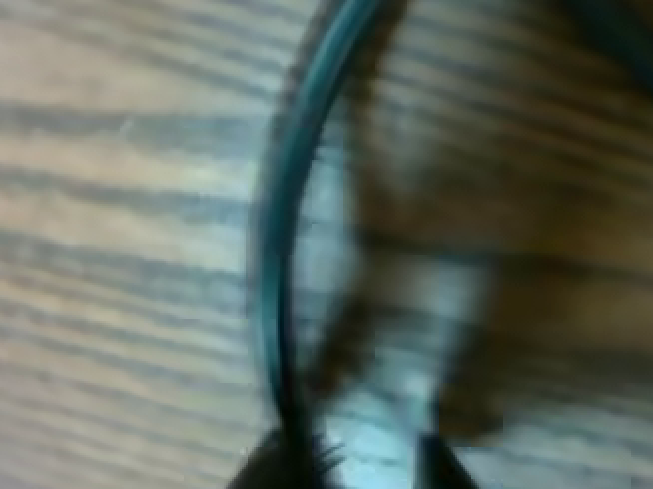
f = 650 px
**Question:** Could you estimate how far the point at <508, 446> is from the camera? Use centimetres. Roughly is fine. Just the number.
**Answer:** 10

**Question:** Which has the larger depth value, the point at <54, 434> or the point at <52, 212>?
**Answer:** point at <54, 434>

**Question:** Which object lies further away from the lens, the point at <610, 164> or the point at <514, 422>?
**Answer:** point at <514, 422>

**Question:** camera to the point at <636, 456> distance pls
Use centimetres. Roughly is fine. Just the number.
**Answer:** 9

